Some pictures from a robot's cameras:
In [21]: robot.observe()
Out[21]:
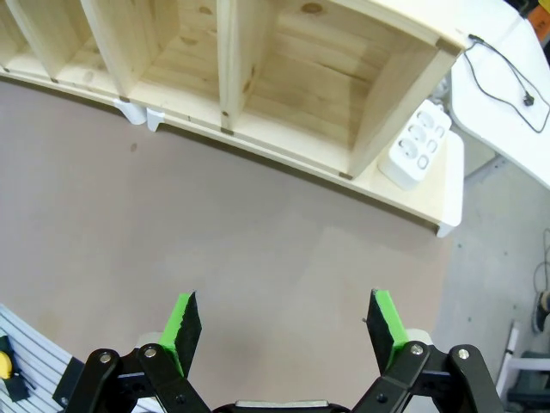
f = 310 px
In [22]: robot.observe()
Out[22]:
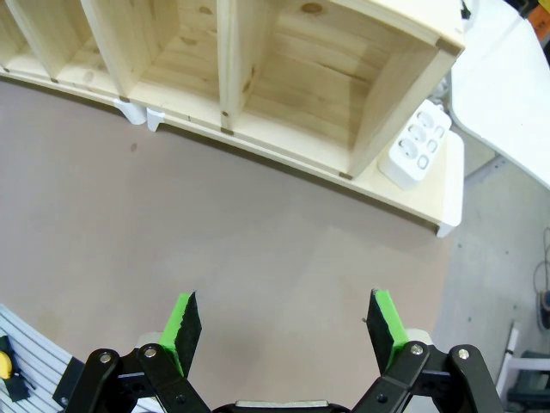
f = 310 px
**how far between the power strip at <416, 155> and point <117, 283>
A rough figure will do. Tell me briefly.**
approx 0.50 metres

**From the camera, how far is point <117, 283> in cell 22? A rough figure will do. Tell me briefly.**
Estimated at 0.42 metres.

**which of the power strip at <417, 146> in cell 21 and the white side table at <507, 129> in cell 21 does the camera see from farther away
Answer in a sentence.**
I think the white side table.

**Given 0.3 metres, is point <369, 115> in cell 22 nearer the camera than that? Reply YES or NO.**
NO

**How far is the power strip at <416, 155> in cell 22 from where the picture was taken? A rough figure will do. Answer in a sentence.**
The camera is 0.45 metres from the power strip at <416, 155> in cell 22.

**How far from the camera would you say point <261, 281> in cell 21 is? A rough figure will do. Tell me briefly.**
Close to 0.45 metres.

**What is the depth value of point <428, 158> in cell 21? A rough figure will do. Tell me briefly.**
Depth: 0.45 metres.

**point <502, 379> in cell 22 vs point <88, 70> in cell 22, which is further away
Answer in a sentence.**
I think point <502, 379> in cell 22.

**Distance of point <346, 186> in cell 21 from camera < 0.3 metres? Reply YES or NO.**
NO

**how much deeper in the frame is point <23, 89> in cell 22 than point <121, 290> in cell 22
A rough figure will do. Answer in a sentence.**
The gap is 0.08 metres.

